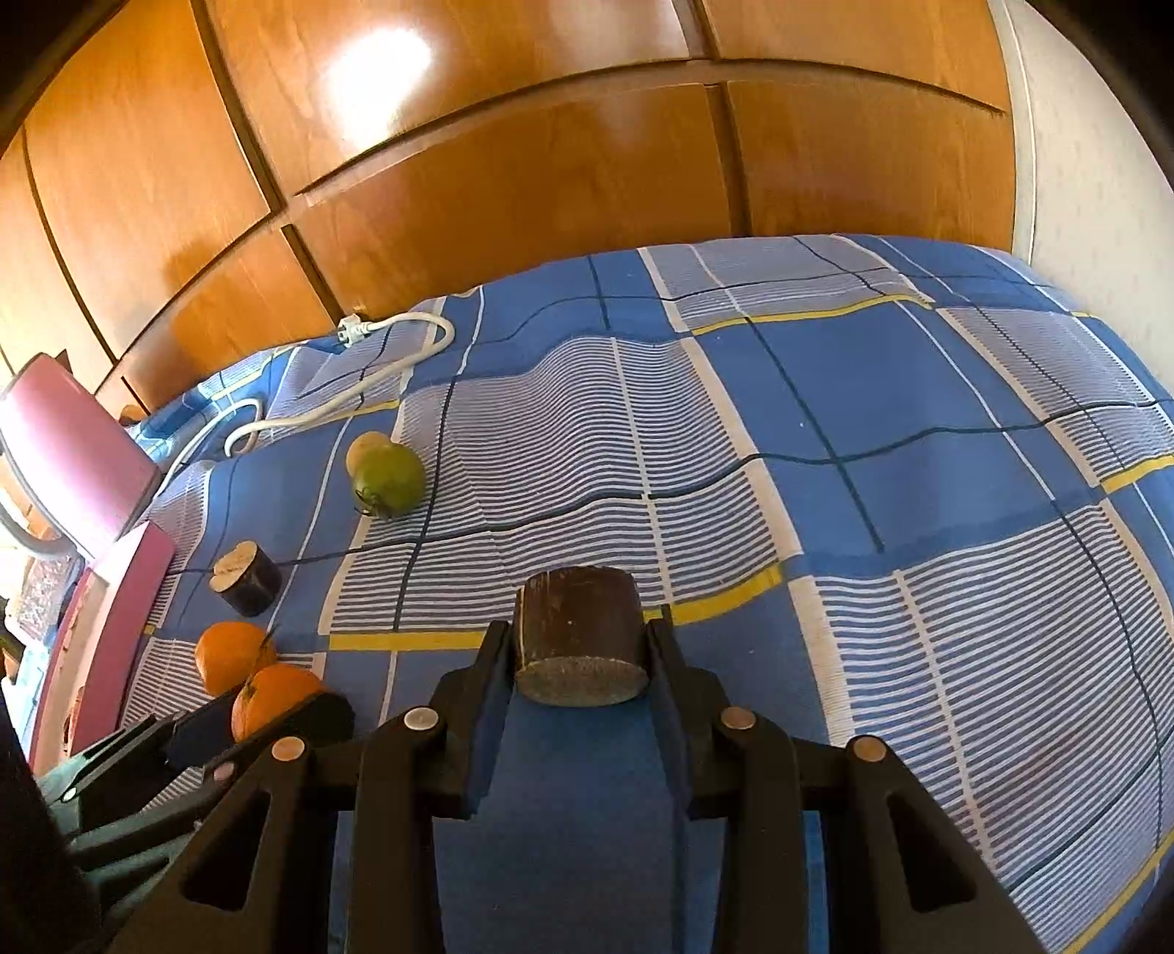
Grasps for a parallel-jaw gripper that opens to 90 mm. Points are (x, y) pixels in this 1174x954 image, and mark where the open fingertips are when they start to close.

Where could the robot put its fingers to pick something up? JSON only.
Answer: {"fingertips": [[224, 627], [281, 538]]}

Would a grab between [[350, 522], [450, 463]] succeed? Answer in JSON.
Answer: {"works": true}

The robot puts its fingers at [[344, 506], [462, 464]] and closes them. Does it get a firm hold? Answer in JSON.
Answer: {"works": true}

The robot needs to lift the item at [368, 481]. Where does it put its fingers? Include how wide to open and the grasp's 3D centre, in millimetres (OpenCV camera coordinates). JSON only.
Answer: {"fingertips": [[339, 508], [467, 477]], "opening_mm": 71, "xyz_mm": [-80, -8, 189]}

